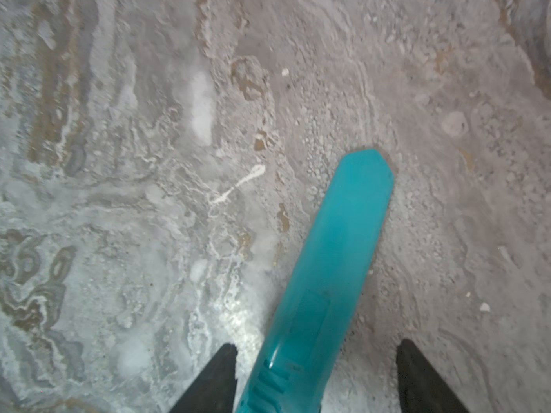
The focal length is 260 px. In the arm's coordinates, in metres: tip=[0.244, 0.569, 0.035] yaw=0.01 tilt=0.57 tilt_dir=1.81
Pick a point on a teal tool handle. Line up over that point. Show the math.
Teal tool handle: at (280, 401)
Going straight down, the gripper lands at: (308, 355)
Error right in the picture ≈ -0.009 m
Error up in the picture ≈ -0.014 m
Picture right, in the arm's axes = (cos(yaw), sin(yaw)) = (cos(0.01), sin(0.01)) = (1.000, 0.010)
Picture up, in the arm's axes = (-sin(yaw), cos(yaw)) = (-0.010, 1.000)
Move = error right × picture right + error up × picture up = -0.009 × (1.000, 0.010) + (-0.014) × (-0.010, 1.000) = (-0.009, -0.014) m
Target = tip + move = (0.244, 0.569) + (-0.009, -0.014) = (0.235, 0.555) m
Distance to move = √((-0.009)² + (-0.014)²) = 0.017 m
Lined up to begin with (within 0.02 m)? 0.017 < 0.02, so yes
